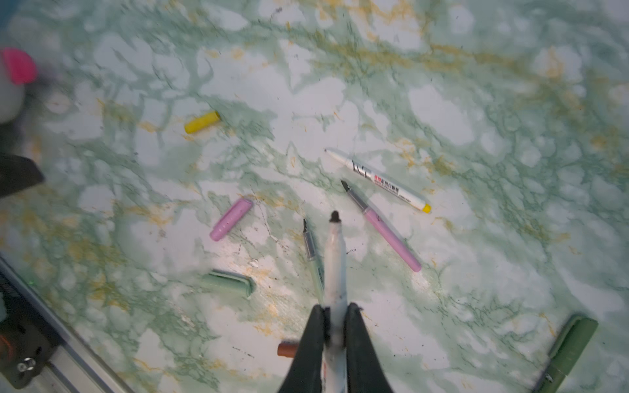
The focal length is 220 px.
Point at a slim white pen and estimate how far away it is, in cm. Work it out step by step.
Pixel: (381, 180)
Edge pixels: (327, 148), (430, 209)
Span in pixels = sqrt((430 - 327)^2 + (209 - 148)^2) = 120 px
True span: about 12.8 cm
Distance from the camera = focal length * true span / span in pixels = 220 * 12.8 / 120 = 23.5 cm
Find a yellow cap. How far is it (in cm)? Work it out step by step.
Pixel: (210, 118)
Edge pixels: (184, 130), (218, 114)
Span in pixels = sqrt((218 - 184)^2 + (130 - 114)^2) = 38 px
True span: about 4.3 cm
Distance from the camera = focal length * true span / span in pixels = 220 * 4.3 / 38 = 24.9 cm
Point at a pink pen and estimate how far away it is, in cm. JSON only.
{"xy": [372, 216], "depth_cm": 23.5}
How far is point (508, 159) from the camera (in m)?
0.235
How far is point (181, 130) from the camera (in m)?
0.262
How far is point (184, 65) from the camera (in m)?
0.267
